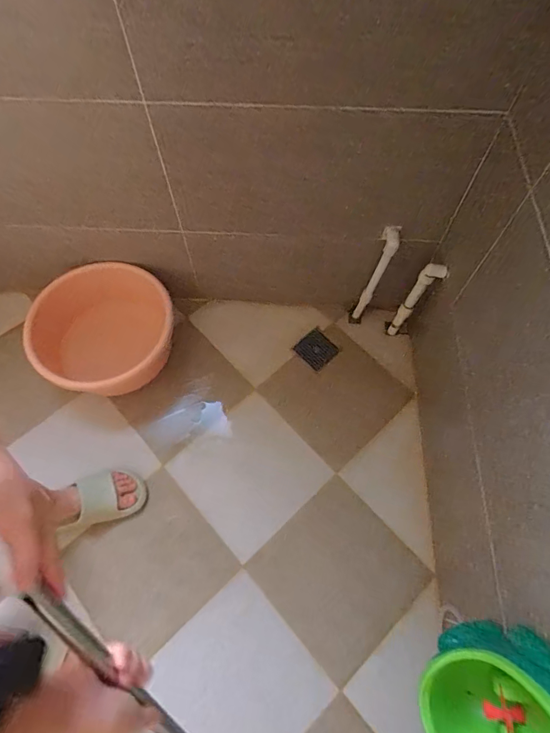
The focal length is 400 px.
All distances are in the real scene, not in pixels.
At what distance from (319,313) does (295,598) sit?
2.331 feet

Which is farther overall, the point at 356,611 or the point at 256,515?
the point at 256,515

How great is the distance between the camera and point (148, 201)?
2.904ft

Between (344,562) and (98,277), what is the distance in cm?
89.4

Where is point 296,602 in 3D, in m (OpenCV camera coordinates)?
(0.047, 0.507, 0.869)

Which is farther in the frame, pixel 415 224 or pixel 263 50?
pixel 415 224

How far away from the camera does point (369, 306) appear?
1089mm

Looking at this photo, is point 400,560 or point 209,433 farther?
point 209,433

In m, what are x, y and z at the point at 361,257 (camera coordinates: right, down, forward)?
(0.213, -0.269, 0.998)

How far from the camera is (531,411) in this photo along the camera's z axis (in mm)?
874

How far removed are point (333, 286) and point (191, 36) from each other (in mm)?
644

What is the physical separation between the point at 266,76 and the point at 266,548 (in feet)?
2.997

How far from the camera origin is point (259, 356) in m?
1.118

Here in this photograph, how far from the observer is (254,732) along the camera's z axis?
773 mm

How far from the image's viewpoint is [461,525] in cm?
89.8

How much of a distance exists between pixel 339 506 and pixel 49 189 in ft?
3.139

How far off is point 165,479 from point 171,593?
0.247 metres

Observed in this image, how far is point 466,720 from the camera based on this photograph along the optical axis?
539 millimetres

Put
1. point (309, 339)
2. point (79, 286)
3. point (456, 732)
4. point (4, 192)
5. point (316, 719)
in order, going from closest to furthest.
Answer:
point (456, 732) → point (316, 719) → point (4, 192) → point (79, 286) → point (309, 339)

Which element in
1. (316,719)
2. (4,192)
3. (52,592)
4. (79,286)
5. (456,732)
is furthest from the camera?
(79,286)

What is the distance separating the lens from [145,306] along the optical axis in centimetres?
104.2

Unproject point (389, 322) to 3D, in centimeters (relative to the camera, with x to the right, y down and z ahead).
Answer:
(30.5, -11.6, 107.6)

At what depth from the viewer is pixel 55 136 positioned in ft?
2.524
